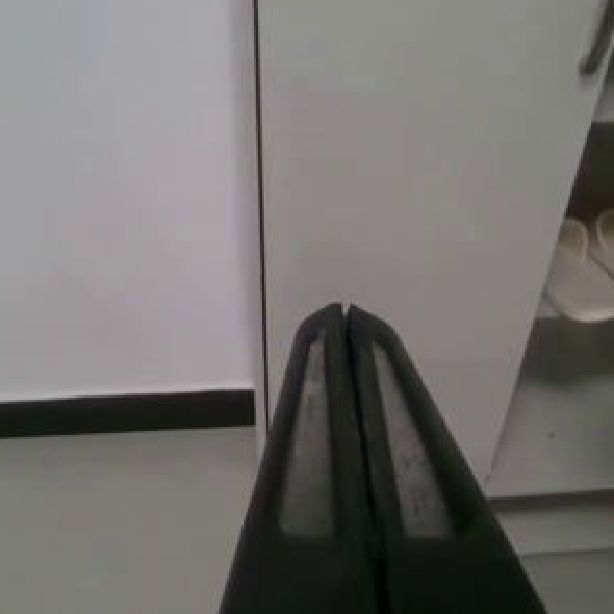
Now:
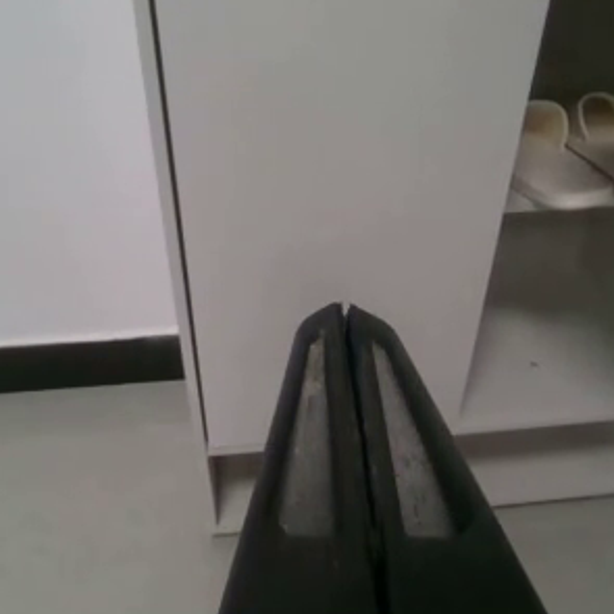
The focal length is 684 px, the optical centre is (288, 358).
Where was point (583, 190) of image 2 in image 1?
[601, 306]
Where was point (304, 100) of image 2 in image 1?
[379, 257]
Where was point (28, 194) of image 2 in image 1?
[116, 273]
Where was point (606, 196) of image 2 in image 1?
out of view
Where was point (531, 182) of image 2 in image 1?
[556, 294]
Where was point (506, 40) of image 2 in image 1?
[542, 213]
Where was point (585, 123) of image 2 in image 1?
[603, 238]
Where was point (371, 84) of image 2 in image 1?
[433, 245]
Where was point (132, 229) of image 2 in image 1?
[203, 303]
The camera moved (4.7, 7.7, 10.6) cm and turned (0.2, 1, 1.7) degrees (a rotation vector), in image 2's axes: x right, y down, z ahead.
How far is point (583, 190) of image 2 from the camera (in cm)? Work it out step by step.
Same point in image 1: (601, 306)
Lens distortion: small
With the camera's turn undone = (601, 306) rotated by (-0.2, -1, -1.7) degrees = (585, 300)
Parallax in y = 300 − 190 = 110 px
Pixels from centre = 300 − 358 = -58 px
Depth = (focal length × move down − pixels from centre × move ahead) ÷ parallax = (684 × 7.7 − (-58) × 10.6) ÷ 110 = (5266.8 − (-614.8)) ÷ 110 = 5881.6 ÷ 110 = 53.5 cm
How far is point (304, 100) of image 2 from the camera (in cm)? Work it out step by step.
Same point in image 1: (379, 257)
Lens distortion: small
With the camera's turn undone = (379, 257) rotated by (-0.2, -1, -1.7) degrees = (364, 257)
Parallax in y = 257 − 100 = 157 px
Pixels from centre = 257 − 358 = -101 px
Depth = (focal length × move down − pixels from centre × move ahead) ÷ parallax = (684 × 7.7 − (-101) × 10.6) ÷ 157 = (5266.8 − (-1070.6)) ÷ 157 = 6337.4 ÷ 157 = 40.4 cm
